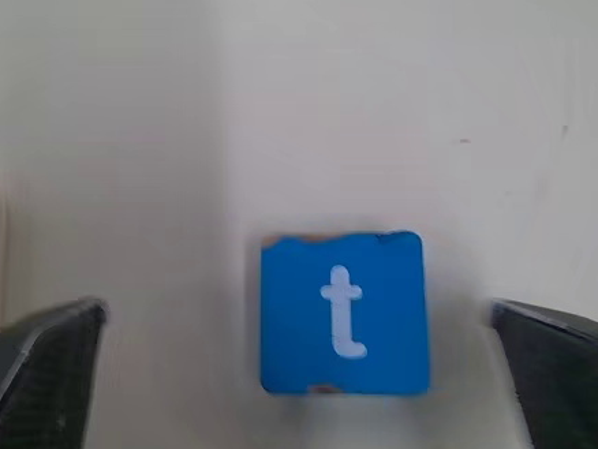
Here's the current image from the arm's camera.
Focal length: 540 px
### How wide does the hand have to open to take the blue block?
I'd say 1.2in.

